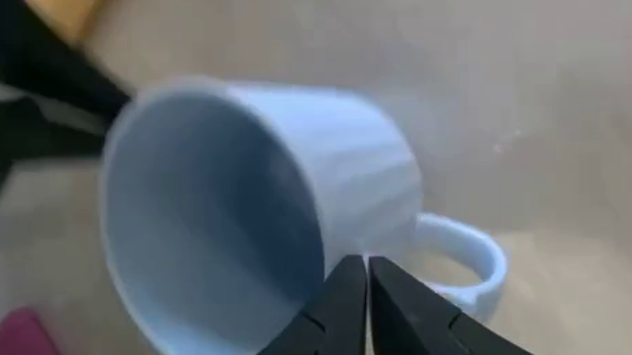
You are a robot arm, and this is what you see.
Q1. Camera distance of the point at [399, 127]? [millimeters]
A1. 188 millimetres

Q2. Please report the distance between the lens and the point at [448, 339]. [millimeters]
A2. 65 millimetres

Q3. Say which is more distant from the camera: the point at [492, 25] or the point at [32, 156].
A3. The point at [492, 25]

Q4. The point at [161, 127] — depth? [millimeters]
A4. 131 millimetres

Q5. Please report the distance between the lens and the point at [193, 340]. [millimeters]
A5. 138 millimetres

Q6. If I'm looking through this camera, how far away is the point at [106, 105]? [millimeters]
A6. 138 millimetres

